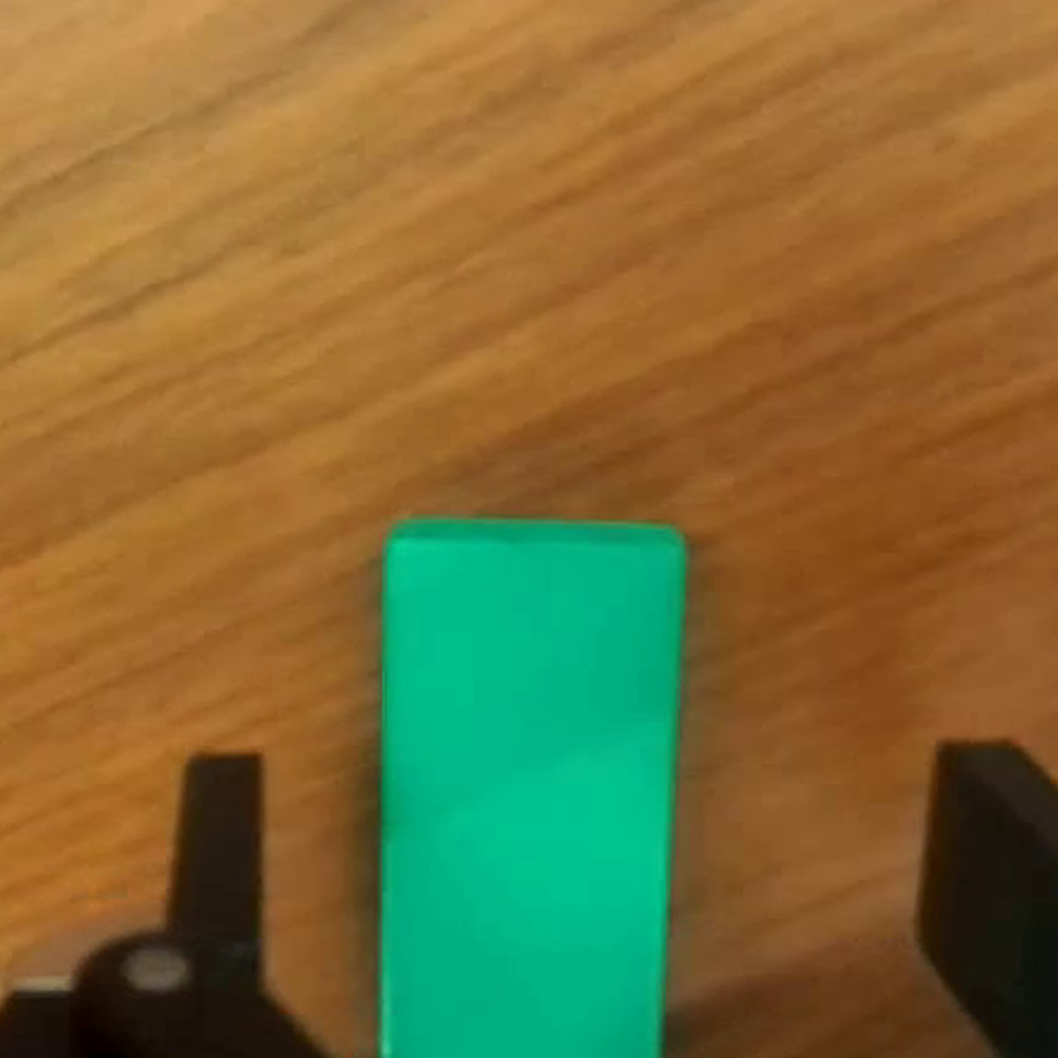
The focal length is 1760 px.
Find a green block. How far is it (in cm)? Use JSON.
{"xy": [527, 604], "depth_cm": 16.3}
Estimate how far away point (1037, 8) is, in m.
0.161
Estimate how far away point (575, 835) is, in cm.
16.5
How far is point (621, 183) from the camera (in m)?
0.171
